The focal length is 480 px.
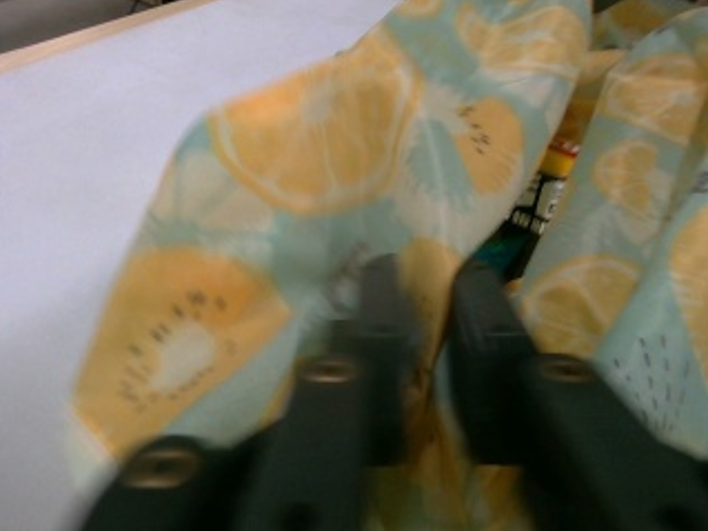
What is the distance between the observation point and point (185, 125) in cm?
29.6

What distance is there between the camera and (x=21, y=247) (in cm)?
22.4

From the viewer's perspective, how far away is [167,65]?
13.28 inches

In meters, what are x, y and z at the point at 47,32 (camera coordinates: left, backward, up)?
(0.996, -1.604, 0.760)

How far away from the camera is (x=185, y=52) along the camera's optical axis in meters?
0.352

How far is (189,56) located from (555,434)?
364 mm

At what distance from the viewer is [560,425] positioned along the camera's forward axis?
0.059 meters

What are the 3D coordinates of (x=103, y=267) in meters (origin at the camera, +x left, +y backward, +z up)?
(0.113, -0.222, -0.001)

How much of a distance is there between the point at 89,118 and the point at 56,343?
155mm

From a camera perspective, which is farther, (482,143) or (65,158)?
(65,158)

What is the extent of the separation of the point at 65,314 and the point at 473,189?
18.0 cm

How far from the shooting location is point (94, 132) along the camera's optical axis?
283mm

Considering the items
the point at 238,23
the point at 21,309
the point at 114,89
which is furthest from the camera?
the point at 238,23

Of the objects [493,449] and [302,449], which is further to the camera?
[493,449]

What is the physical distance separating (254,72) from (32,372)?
0.244 meters

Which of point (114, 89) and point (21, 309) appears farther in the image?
point (114, 89)

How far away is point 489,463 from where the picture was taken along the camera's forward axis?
0.253ft

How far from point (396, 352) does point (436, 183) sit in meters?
0.046

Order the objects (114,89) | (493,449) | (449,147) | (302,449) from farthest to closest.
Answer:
(114,89), (449,147), (493,449), (302,449)

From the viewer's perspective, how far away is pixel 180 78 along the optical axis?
1.078 feet

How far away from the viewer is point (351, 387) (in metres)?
0.065

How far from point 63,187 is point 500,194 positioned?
0.761 feet

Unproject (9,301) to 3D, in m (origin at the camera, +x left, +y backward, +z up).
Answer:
(0.143, -0.205, -0.015)
